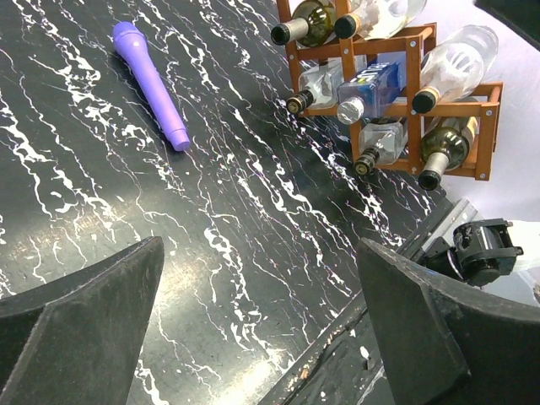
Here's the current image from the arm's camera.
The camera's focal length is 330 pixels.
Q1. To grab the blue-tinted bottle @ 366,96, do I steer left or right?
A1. For the blue-tinted bottle @ 366,96, it's right.

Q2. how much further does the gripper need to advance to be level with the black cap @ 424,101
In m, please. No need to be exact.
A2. It's 0.30 m.

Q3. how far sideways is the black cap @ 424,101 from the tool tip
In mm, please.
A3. Something like 215 mm right.

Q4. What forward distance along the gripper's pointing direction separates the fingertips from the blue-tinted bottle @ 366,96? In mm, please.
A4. 348 mm in the pointing direction.

